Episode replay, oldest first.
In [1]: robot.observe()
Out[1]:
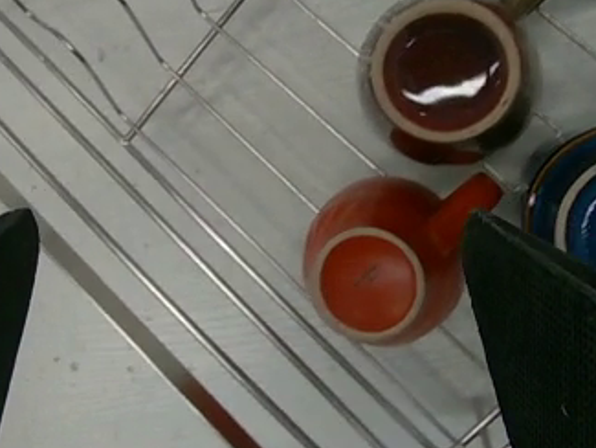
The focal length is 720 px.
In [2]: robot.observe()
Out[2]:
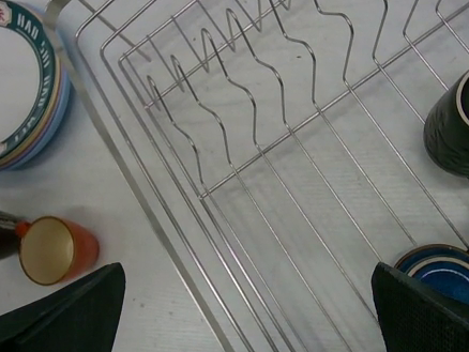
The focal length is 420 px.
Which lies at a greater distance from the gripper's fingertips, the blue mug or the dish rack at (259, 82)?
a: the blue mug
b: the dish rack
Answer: b: the dish rack
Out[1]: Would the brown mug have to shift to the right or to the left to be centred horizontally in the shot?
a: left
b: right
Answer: a: left
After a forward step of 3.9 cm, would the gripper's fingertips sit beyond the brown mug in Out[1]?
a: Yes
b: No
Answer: b: No
